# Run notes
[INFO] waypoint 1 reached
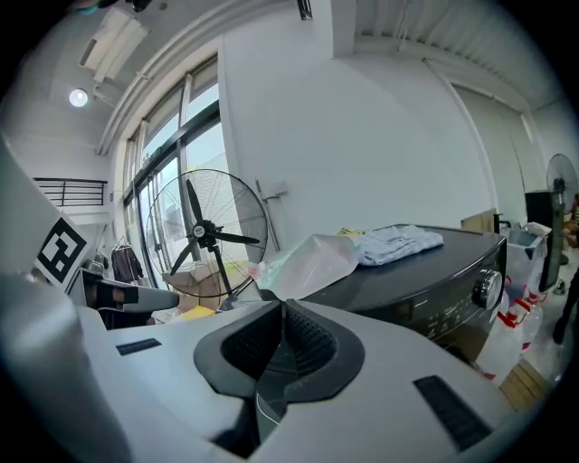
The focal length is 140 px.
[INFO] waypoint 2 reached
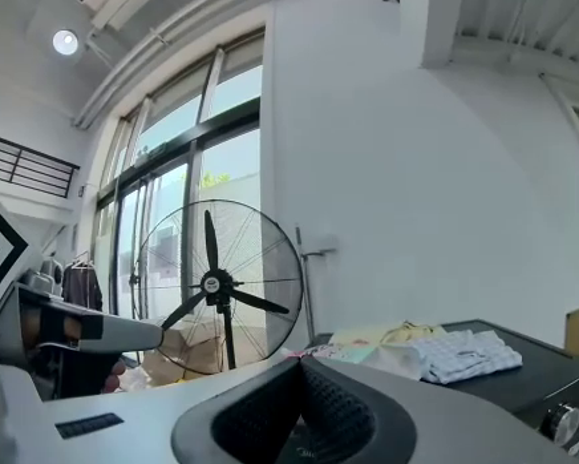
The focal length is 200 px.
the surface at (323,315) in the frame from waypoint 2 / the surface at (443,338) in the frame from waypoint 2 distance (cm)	62
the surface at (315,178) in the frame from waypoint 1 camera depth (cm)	84
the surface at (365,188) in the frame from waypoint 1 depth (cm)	77
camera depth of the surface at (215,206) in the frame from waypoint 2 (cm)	92
